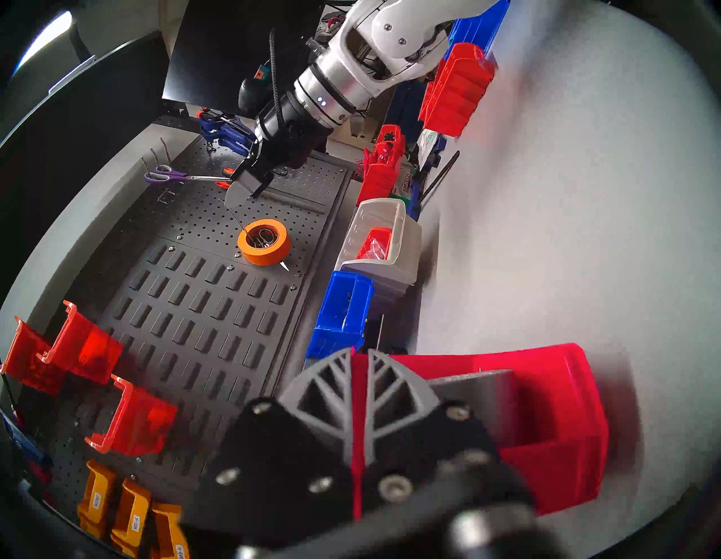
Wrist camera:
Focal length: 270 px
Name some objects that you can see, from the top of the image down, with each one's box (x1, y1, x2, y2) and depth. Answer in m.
- blue plastic bin: [444, 0, 510, 60]; 0.456 m
- blue clamp: [199, 115, 255, 157]; 0.696 m
- purple scissors: [141, 148, 228, 184]; 0.591 m
- blue clamp: [406, 173, 425, 222]; 0.663 m
- white plastic bin: [335, 198, 421, 316]; 0.441 m
- orange tape roll: [237, 219, 291, 266]; 0.601 m
- blue plastic bin: [306, 271, 374, 358]; 0.560 m

